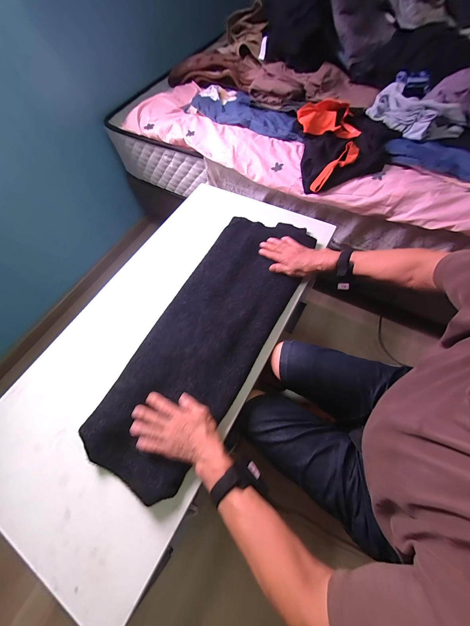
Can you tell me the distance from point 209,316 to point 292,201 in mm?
460

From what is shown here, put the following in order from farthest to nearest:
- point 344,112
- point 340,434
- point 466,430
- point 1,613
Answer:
point 1,613
point 344,112
point 340,434
point 466,430

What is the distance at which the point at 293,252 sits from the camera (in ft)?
1.956

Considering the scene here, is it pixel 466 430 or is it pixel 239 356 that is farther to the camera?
pixel 239 356

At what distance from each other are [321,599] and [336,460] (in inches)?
9.48

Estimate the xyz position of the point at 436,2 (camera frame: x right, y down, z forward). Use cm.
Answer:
(69.7, -107.3, 80.9)

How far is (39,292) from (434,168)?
5.449 feet

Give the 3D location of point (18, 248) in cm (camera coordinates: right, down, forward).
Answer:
(-101.6, -30.5, 109.9)

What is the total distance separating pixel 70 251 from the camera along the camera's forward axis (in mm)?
1211

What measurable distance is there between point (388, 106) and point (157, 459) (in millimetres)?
1073

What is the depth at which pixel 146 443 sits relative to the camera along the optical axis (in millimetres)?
440

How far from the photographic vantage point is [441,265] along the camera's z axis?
14.69 inches

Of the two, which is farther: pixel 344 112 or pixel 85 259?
pixel 85 259

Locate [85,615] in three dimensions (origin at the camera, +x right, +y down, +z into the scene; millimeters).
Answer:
(-238, 484, 374)

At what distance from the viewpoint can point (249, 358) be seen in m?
0.516

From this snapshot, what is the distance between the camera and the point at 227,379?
49.7cm

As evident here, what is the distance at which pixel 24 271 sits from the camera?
1142 millimetres

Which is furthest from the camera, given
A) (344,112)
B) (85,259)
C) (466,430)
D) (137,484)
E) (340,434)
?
(85,259)

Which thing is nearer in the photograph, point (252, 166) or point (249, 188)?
point (252, 166)

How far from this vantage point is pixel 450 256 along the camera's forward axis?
0.358 m

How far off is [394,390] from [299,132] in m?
0.741

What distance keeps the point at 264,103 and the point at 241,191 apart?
307 mm

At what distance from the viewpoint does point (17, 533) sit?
1.384 feet
